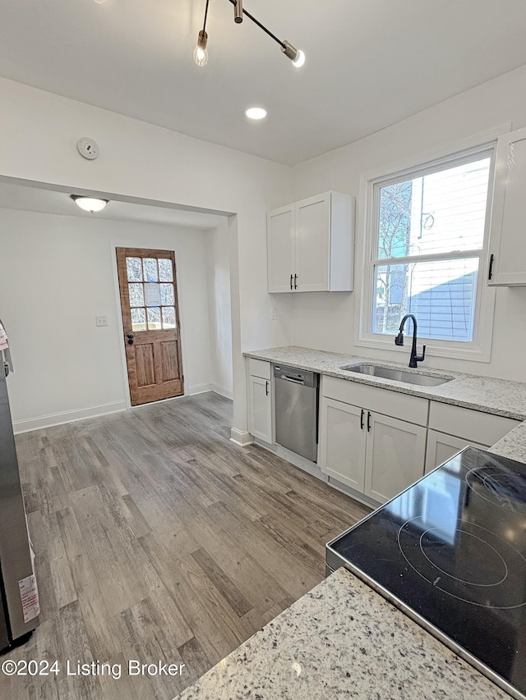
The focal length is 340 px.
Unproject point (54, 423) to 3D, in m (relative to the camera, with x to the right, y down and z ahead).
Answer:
(-2.51, 0.88, 4.09)

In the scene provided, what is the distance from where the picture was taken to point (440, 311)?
8.15 ft

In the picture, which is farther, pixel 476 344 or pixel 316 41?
pixel 476 344

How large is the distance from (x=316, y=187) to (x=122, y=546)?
3.27 m

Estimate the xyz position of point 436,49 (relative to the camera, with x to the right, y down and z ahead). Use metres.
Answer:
(0.90, -1.57, 1.77)

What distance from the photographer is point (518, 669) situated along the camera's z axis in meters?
0.52

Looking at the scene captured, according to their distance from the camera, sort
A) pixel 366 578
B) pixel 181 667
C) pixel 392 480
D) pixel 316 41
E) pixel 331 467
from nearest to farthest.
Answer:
pixel 366 578 → pixel 181 667 → pixel 316 41 → pixel 392 480 → pixel 331 467

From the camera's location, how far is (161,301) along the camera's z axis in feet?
15.8

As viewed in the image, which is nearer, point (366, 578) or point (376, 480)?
point (366, 578)

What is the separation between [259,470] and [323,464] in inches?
23.0

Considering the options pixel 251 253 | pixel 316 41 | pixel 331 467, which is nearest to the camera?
pixel 316 41

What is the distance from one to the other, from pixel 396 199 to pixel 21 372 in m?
4.21

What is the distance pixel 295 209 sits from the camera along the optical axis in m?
2.99

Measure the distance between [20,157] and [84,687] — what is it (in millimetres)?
2639

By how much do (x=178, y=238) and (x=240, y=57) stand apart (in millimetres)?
3233

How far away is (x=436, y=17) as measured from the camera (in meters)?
1.57

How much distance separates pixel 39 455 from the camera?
3291 millimetres

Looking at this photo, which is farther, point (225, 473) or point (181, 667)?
point (225, 473)

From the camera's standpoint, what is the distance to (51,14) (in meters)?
1.51

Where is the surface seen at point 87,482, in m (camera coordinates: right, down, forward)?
(-1.44, 1.09, 2.79)

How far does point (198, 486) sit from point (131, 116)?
2.76 metres

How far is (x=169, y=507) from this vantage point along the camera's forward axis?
2443 millimetres

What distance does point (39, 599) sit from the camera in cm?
165
